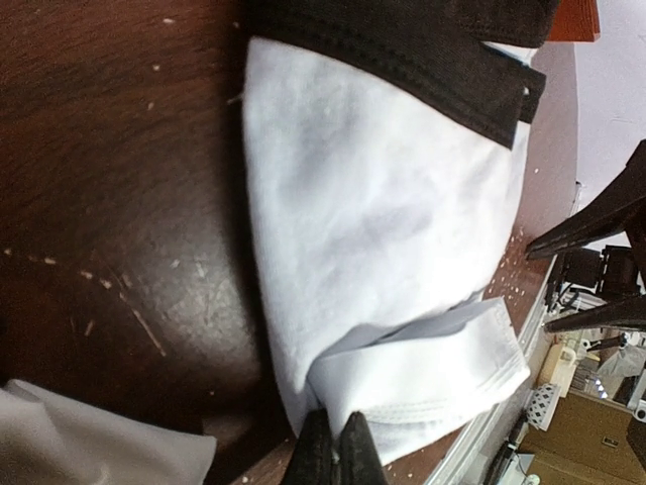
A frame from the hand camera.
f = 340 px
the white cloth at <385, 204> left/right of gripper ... right
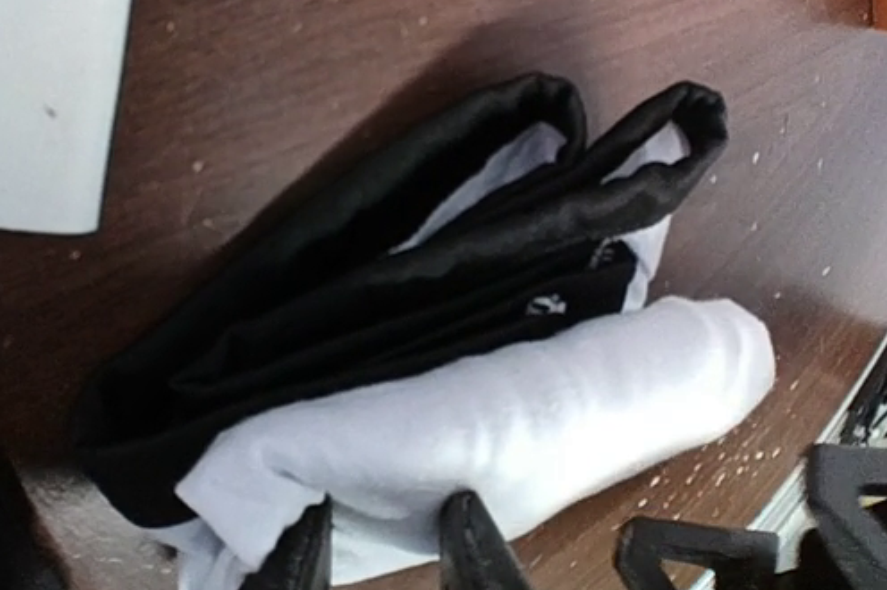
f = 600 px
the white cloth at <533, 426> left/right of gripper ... right
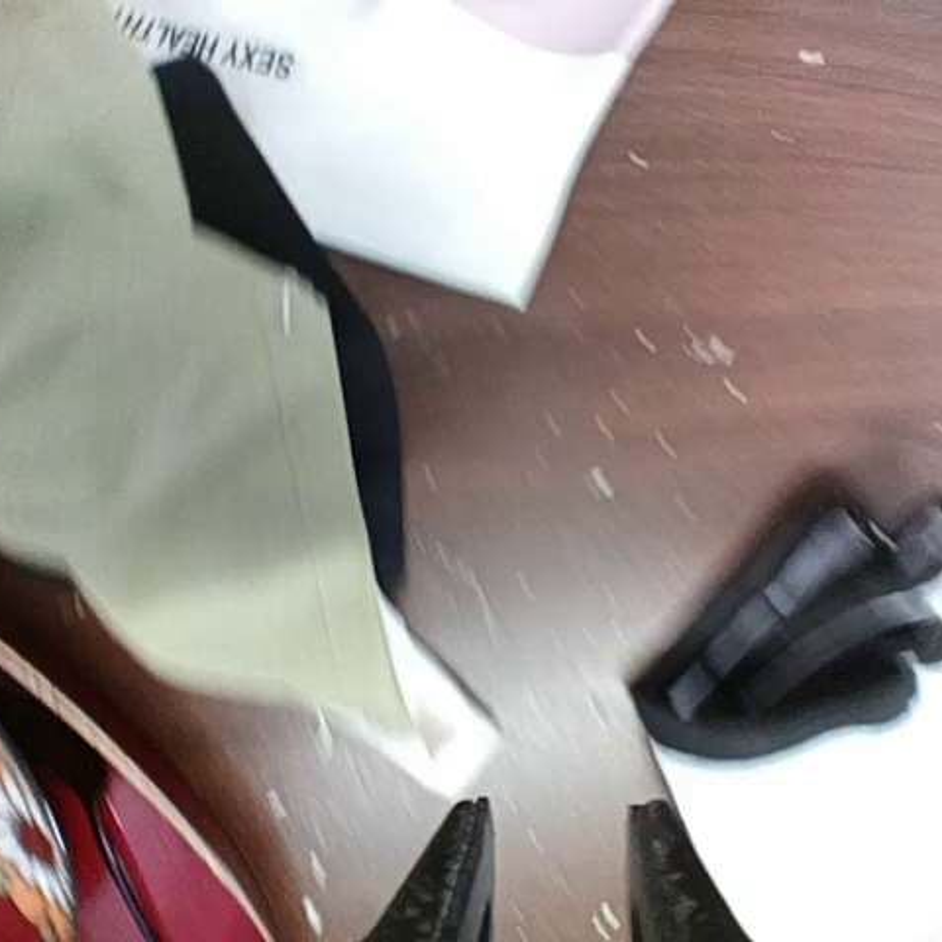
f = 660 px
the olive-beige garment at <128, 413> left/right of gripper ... left
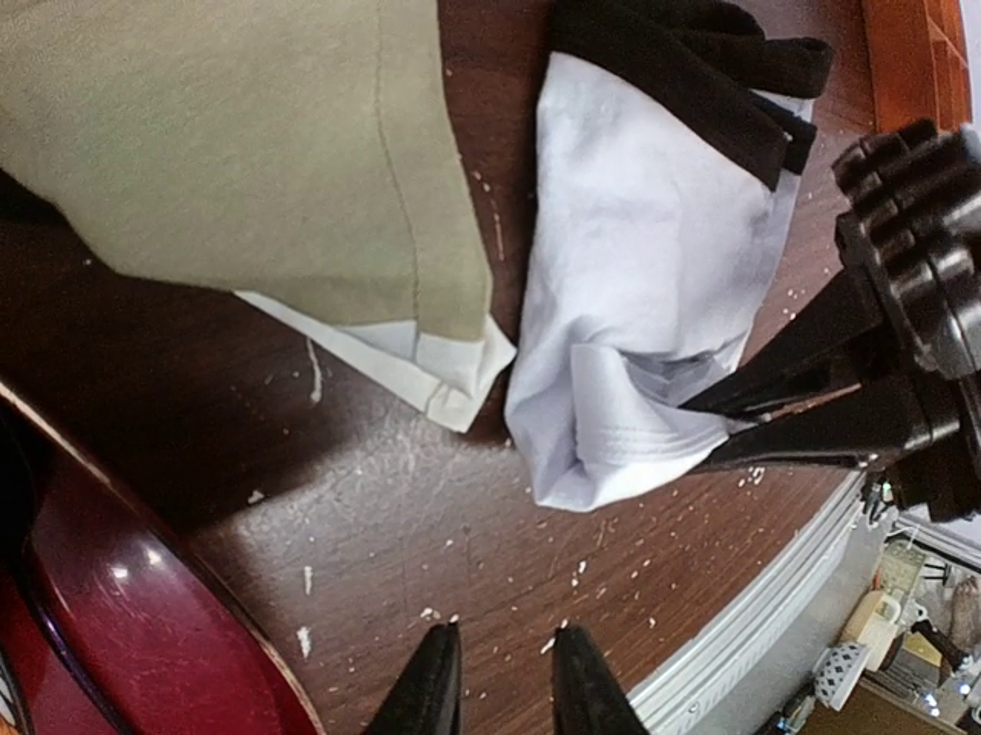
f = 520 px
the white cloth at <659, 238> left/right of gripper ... right
